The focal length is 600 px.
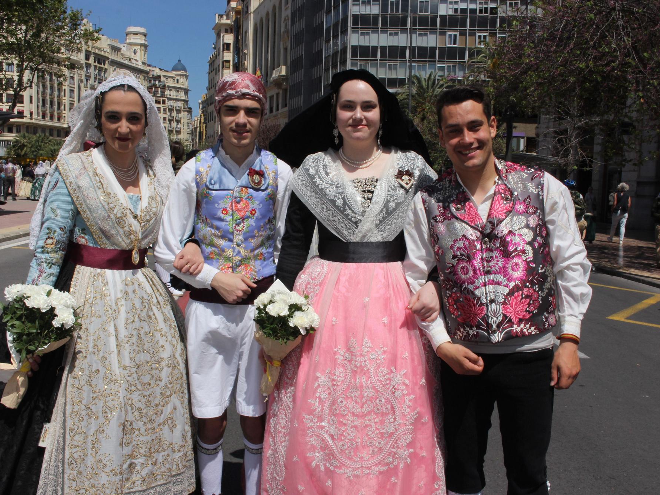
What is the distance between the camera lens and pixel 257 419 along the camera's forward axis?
2.99 m

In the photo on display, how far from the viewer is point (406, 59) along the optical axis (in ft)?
184

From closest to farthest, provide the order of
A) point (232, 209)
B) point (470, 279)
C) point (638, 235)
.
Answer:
point (470, 279)
point (232, 209)
point (638, 235)

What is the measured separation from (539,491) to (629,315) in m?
7.10

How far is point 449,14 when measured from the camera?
53687 millimetres

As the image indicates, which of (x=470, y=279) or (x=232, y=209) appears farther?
(x=232, y=209)

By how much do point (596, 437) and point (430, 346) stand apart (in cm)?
230

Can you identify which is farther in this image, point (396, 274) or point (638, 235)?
point (638, 235)

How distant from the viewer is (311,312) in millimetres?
2534

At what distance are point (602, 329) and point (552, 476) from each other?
14.5 feet

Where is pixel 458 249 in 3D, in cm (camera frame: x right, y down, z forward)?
(51, 1, 241)

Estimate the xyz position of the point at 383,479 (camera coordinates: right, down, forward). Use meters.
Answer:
(0.21, 0.94, 2.44)

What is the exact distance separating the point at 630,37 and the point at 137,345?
12947 mm

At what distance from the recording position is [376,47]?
56.0 meters

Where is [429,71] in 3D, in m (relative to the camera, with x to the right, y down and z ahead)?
(9.07, -16.01, 55.08)

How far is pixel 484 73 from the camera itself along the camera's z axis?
17.1m

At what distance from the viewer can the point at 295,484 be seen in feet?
8.27

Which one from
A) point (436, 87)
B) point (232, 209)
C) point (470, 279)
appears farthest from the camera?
point (436, 87)

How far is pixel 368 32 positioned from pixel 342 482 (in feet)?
189

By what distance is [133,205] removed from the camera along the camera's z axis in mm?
2923

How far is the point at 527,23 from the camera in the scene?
47.8 feet

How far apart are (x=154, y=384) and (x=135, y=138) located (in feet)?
3.83

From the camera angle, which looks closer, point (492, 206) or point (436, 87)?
point (492, 206)
